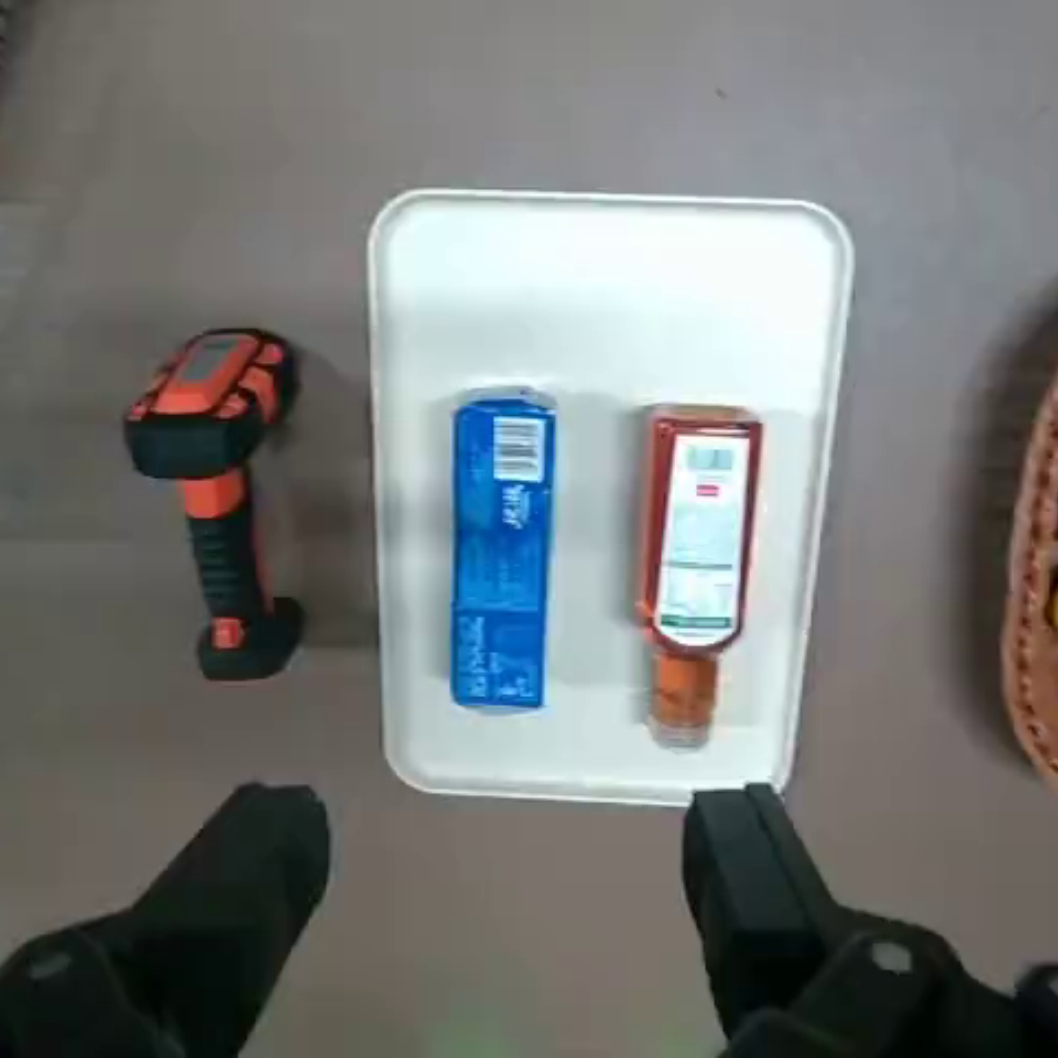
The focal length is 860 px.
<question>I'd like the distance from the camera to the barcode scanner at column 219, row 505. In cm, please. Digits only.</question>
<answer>45.3</answer>
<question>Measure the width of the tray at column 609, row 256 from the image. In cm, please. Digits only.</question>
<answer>27.2</answer>
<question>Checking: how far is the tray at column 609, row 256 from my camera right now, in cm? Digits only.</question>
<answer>47.4</answer>
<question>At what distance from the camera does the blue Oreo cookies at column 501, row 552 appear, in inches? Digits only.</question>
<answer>18.5</answer>
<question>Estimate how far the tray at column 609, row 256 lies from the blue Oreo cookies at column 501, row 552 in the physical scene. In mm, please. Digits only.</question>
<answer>175</answer>
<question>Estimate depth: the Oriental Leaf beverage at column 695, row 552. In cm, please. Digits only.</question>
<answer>45.9</answer>
